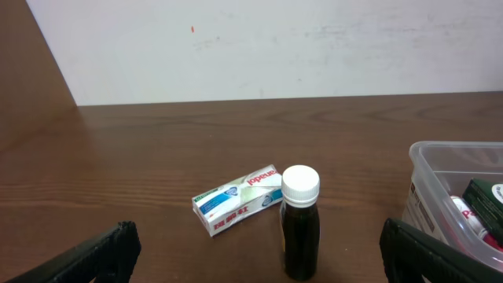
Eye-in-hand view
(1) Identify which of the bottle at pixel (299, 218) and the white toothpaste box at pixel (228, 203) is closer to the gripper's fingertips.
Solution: The bottle
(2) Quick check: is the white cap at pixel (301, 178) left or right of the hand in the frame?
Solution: Right
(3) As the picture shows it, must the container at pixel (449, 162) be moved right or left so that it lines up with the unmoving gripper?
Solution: Left
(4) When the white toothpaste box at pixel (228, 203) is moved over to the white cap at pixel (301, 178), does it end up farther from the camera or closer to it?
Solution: Closer
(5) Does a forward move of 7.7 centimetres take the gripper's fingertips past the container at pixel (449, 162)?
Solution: No
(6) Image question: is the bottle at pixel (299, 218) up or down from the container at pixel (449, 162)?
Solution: Down
